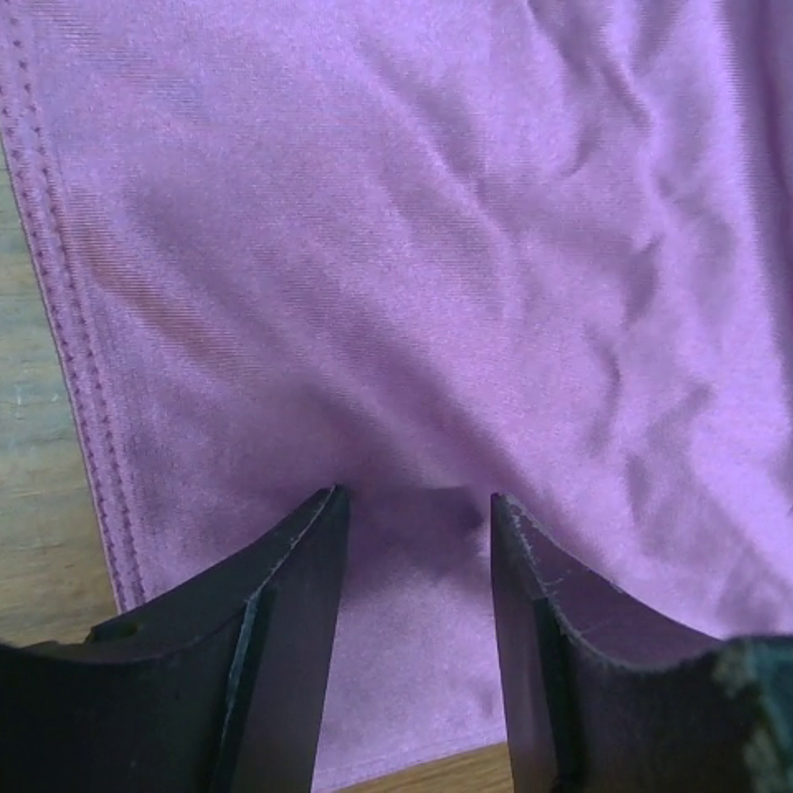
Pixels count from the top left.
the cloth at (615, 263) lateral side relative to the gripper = Right.
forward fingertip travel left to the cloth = 0.051 m.
